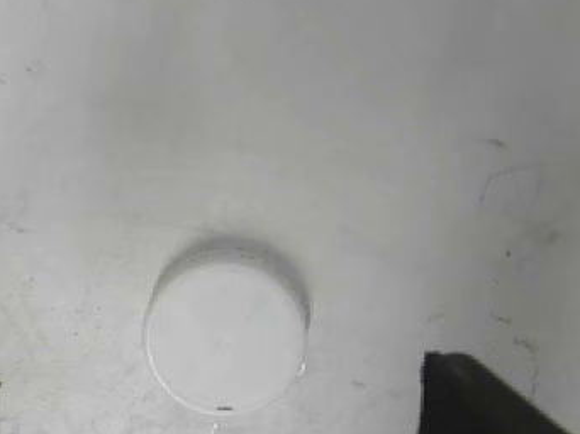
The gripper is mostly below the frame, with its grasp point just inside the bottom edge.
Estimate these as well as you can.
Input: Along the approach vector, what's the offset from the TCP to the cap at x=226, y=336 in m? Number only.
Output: 0.075
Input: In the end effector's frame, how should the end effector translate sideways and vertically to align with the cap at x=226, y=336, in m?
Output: 0.005 to the right, then 0.031 down
